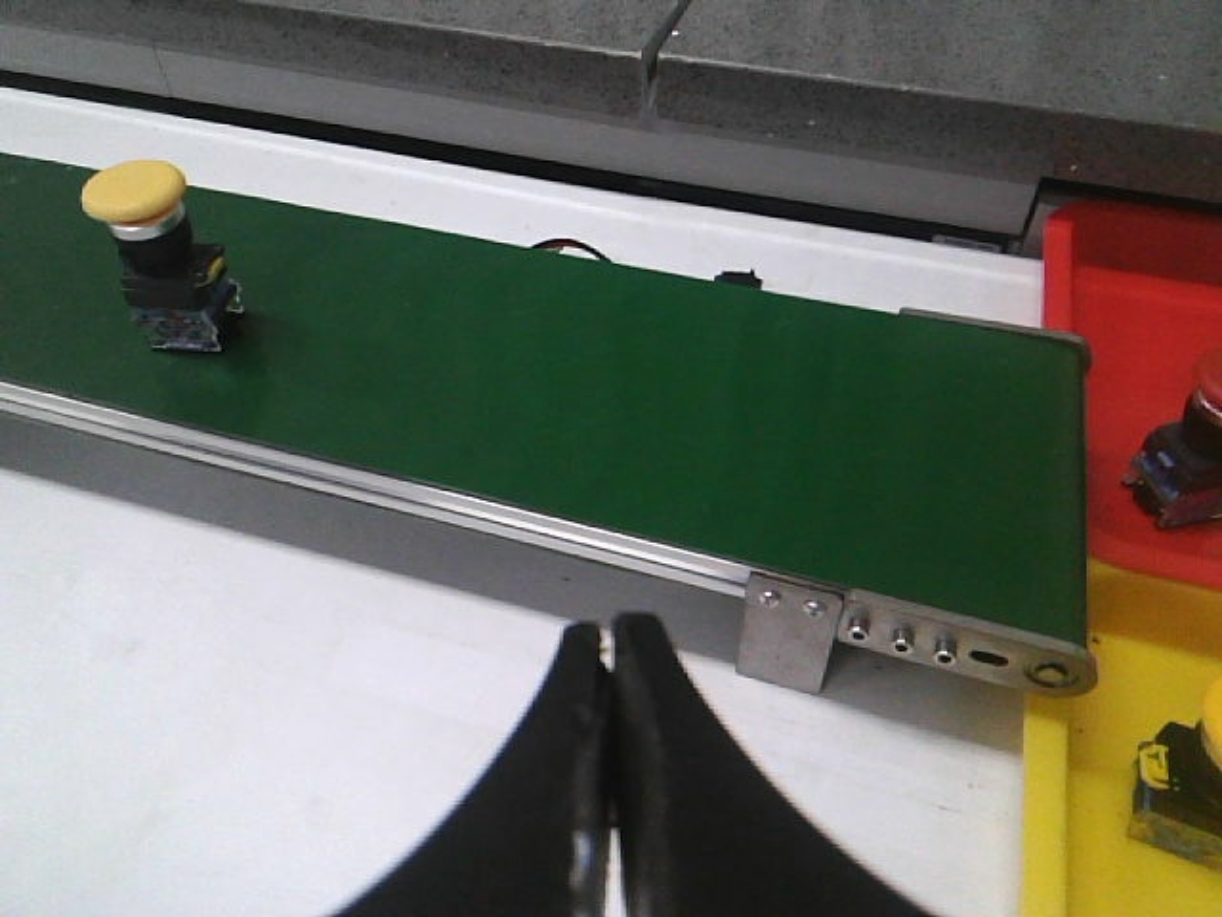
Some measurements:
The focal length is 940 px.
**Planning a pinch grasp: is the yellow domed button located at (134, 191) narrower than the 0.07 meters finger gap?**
Yes.

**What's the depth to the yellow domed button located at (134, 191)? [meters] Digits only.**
0.366

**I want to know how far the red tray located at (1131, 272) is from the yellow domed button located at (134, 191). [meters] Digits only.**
0.500

